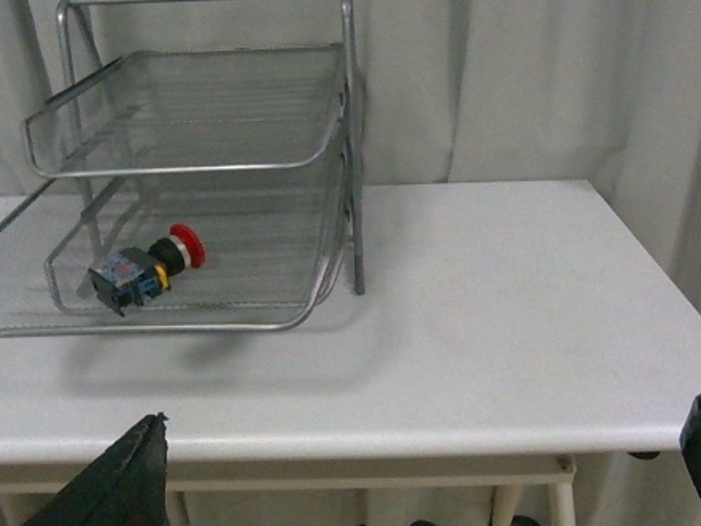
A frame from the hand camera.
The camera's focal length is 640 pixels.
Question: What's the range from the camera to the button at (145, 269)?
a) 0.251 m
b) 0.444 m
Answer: b) 0.444 m

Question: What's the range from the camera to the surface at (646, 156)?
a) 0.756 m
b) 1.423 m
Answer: a) 0.756 m

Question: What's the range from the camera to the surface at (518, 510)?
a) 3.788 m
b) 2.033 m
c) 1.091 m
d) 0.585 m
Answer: c) 1.091 m

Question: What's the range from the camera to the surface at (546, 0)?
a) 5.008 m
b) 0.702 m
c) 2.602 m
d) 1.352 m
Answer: b) 0.702 m

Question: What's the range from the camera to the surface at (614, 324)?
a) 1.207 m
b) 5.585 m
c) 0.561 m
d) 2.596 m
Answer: c) 0.561 m

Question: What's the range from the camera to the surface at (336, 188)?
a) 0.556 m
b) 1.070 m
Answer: a) 0.556 m

